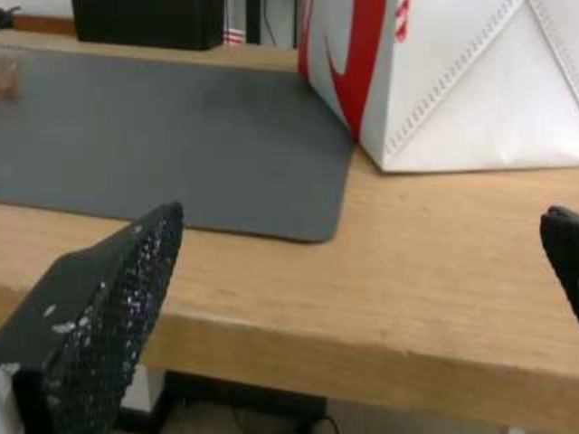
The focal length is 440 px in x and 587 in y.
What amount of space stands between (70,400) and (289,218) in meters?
0.177

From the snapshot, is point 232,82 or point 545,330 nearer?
point 545,330

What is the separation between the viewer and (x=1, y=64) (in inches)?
16.05

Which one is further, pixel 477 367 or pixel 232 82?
pixel 232 82

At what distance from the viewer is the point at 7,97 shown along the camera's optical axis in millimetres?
420

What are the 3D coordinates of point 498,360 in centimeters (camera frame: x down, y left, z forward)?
(4.0, -7.8, 16.0)

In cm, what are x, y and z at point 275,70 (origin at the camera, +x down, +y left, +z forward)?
(-15.1, 1.9, 60.4)

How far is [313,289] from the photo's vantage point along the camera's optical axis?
0.196 m

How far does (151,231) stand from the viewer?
0.348 feet

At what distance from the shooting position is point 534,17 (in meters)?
0.292

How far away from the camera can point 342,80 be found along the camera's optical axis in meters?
0.361

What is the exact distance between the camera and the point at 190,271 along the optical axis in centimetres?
20.5

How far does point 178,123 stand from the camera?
14.96 inches

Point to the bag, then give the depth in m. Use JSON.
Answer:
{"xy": [476, 23], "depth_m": 0.283}

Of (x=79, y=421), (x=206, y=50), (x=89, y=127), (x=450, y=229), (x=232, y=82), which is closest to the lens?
(x=79, y=421)

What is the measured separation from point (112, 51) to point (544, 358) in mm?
682

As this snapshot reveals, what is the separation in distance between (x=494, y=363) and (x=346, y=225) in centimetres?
10.5

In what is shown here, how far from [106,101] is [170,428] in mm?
937
